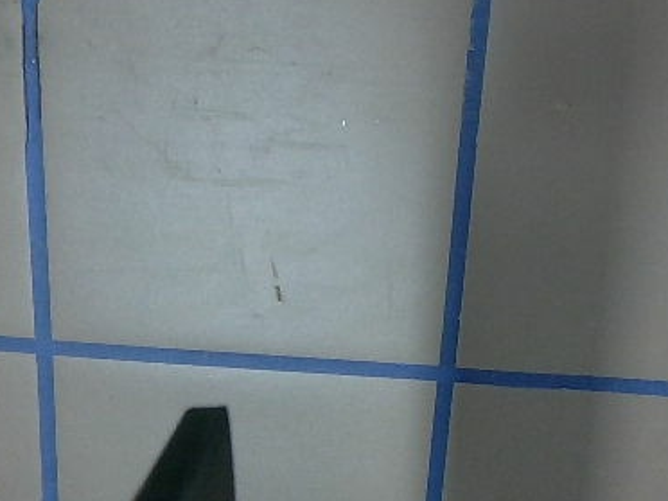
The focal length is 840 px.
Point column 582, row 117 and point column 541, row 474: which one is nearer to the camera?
Point column 582, row 117.

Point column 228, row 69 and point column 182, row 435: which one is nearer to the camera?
Point column 182, row 435.

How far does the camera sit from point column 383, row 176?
Depth: 47 cm.

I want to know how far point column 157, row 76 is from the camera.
I'd estimate 46 cm.

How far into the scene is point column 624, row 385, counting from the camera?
Estimated at 49 cm.

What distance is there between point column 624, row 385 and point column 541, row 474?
Close to 8 cm.

